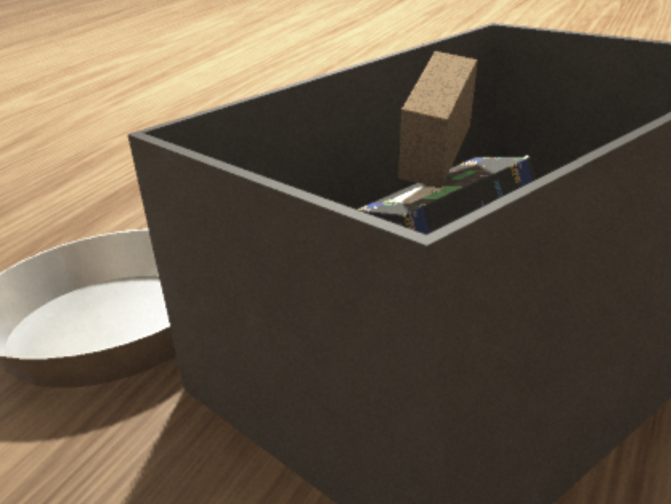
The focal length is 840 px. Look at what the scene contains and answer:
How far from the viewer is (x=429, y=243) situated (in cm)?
39.5

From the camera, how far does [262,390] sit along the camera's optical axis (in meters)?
0.591

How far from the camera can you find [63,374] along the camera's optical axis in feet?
2.334

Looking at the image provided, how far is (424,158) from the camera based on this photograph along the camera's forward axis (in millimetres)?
615

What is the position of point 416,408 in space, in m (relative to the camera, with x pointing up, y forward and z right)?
(-0.083, 0.451, 0.043)

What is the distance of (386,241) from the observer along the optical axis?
0.417m

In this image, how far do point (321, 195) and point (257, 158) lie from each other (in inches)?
3.09

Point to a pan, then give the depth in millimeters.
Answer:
(74, 313), 838 millimeters

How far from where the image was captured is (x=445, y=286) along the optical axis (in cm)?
41.1

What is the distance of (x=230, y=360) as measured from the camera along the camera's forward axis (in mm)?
614

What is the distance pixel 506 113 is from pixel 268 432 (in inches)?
16.55

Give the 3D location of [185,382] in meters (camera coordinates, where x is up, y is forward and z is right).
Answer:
(-0.105, 0.698, -0.120)

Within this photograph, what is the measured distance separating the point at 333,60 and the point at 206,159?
120.3 cm

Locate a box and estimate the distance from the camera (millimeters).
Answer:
(437, 119), 587 millimeters

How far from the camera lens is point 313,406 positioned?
541mm
